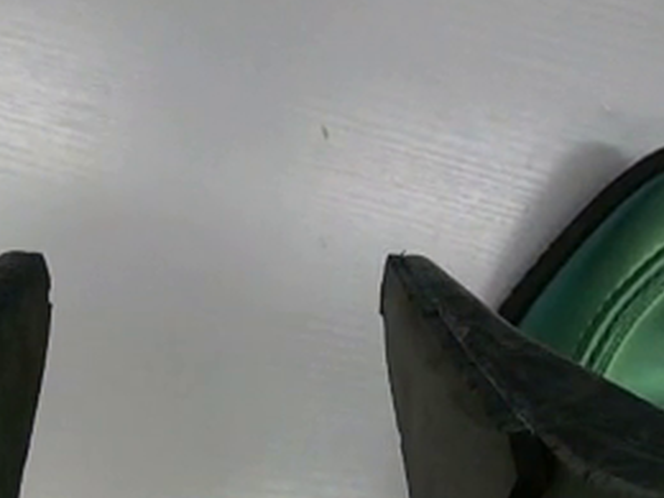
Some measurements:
(1) Let me check the distance from the spot at (16, 220) to the spot at (340, 381). [m] No need to be exact.
Solution: 0.14 metres
(2) In three-dimensional space, how far apart are the spot at (376, 445) and the spot at (537, 118)? [m] No need to be exact.
Solution: 0.15 metres
(3) Say the depth of the spot at (190, 39). [m] No need to be exact.
Solution: 0.38 metres
